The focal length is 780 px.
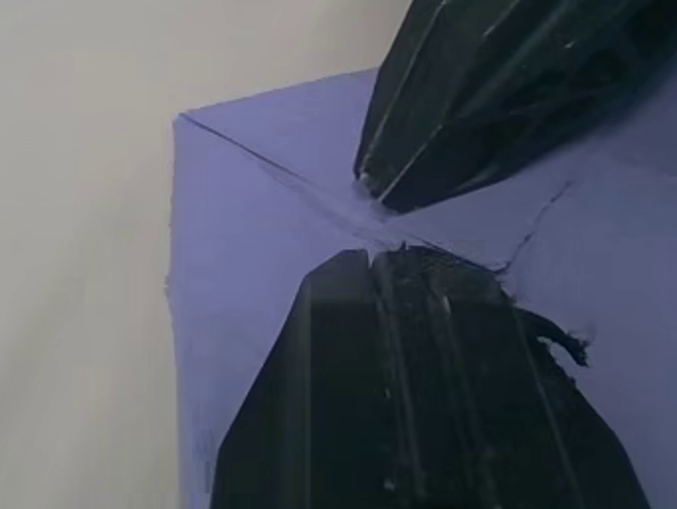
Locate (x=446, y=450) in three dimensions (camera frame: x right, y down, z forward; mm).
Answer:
(8, 14, 59)

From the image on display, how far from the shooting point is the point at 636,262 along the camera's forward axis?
97 millimetres

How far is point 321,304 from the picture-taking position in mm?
74

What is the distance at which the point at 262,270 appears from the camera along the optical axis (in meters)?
0.105

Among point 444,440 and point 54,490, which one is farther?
point 54,490

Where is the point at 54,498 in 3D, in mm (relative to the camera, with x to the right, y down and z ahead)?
(-37, 32, 104)

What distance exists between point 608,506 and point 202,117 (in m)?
0.085

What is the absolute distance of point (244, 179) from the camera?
0.368 ft

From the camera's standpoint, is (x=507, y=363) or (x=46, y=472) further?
(x=46, y=472)

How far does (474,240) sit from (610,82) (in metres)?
0.026

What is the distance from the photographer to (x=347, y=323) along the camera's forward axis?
71mm

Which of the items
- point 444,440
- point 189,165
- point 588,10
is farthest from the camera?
point 189,165

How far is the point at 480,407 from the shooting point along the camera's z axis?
62 mm

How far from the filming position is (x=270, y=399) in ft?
0.219

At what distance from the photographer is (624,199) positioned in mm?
101

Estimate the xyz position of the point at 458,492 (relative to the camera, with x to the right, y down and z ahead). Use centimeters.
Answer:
(0.8, 1.7, 5.7)

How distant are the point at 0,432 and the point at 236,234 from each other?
0.144 ft

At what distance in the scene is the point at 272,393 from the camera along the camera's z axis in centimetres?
6.7

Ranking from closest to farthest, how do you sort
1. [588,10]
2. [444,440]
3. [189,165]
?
1. [444,440]
2. [588,10]
3. [189,165]

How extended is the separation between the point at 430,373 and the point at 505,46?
0.040 metres

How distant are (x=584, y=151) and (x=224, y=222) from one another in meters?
0.050
